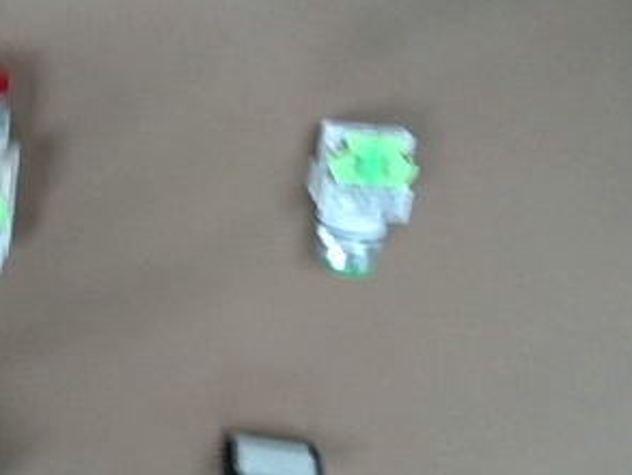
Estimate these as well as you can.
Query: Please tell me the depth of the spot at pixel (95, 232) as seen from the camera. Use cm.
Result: roughly 36.5 centimeters
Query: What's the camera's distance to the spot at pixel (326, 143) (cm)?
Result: roughly 35.0 centimeters
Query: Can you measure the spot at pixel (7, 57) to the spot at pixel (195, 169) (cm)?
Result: roughly 9.3 centimeters
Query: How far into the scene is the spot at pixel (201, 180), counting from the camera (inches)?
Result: roughly 14.4 inches
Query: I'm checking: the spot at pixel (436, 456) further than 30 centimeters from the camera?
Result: yes
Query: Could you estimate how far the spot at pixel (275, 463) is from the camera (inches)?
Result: roughly 16.2 inches
